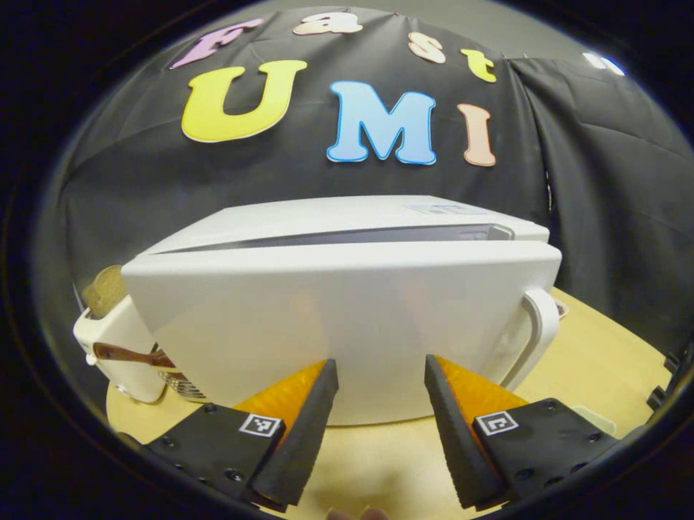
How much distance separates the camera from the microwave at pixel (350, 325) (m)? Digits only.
0.142

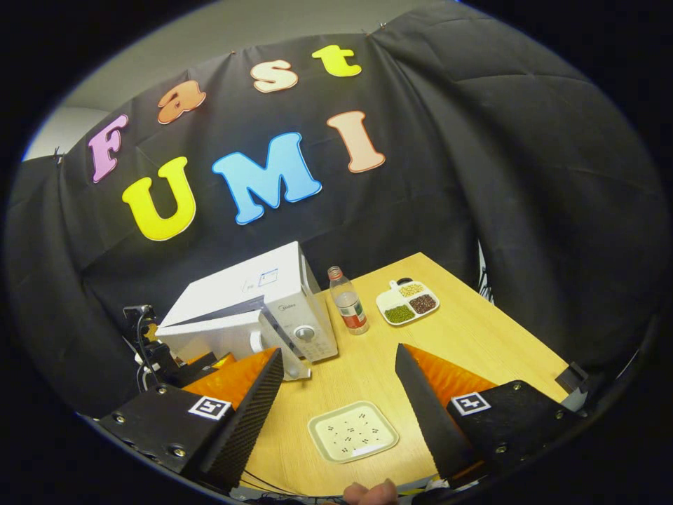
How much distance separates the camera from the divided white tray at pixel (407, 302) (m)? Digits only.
0.580

